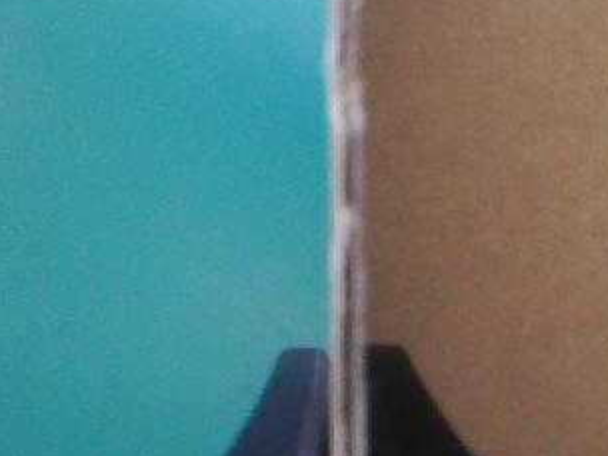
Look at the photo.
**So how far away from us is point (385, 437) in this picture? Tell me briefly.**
Its depth is about 0.095 m.

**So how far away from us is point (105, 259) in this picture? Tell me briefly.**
Its depth is about 0.412 m.

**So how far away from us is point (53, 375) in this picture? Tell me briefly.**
Its depth is about 0.432 m.

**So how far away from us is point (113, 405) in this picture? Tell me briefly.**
Its depth is about 0.415 m.

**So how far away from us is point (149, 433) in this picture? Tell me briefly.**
Its depth is about 0.407 m.

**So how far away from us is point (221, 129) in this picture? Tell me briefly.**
Its depth is about 0.375 m.

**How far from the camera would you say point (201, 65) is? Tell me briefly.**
Somewhere near 0.378 m.

